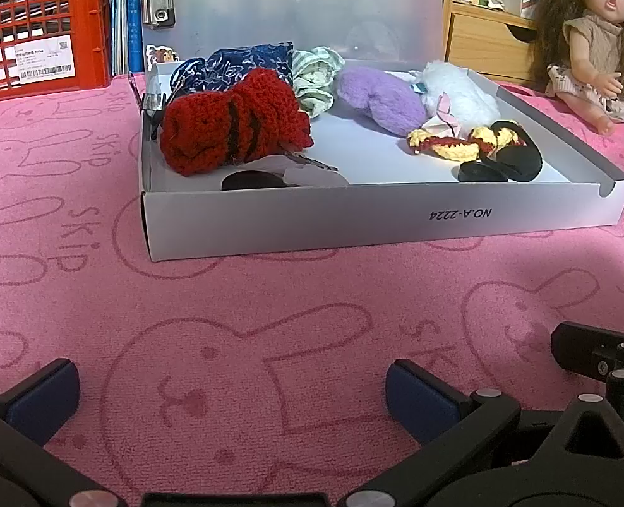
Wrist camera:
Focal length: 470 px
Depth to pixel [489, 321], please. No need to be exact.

8 inches.

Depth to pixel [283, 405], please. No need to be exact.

6 inches.

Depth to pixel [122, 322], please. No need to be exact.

7 inches.

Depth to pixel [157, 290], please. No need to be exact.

7 inches.

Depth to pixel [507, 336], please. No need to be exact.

7 inches.

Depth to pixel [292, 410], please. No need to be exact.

6 inches.

